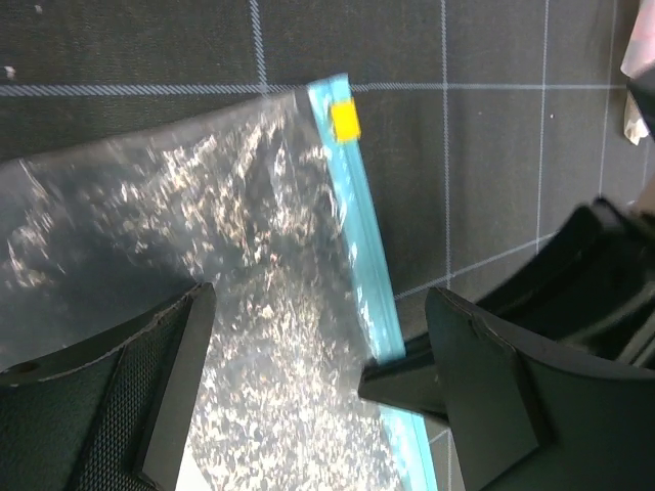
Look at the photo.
How far off is the point at (364, 130) from whoever took this picture? Round it. Tell me briefly.

The point at (364, 130) sits about 19 cm away.

Which lies at a shorter distance from the camera: the point at (32, 160) or the point at (80, 419)? Tell me briefly.

Closer: the point at (80, 419)

Who is nearer to the camera, the point at (602, 274) or the point at (324, 449)? Tell me briefly.

The point at (602, 274) is nearer the lens.

